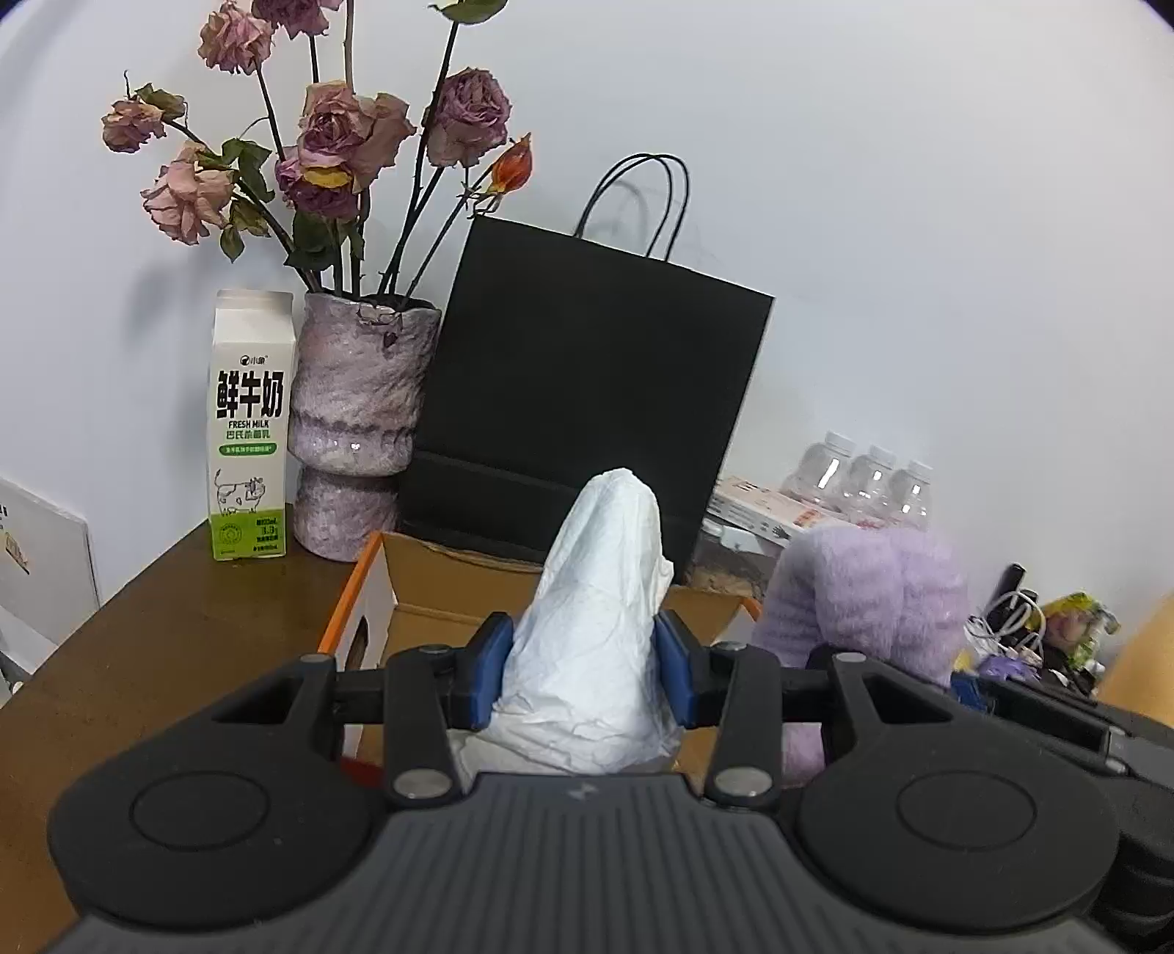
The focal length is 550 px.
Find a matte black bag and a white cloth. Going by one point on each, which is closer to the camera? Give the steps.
Matte black bag: pixel (580, 359), depth ≈ 43.0 cm
White cloth: pixel (580, 707), depth ≈ 11.6 cm
Comparison: 11.6 < 43.0
Closer: white cloth
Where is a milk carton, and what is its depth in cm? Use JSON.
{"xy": [250, 372], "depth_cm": 37.6}
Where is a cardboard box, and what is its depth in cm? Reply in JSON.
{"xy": [409, 591], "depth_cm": 43.7}
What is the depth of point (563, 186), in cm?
47.9
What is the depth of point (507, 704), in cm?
11.7
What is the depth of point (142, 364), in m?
0.51
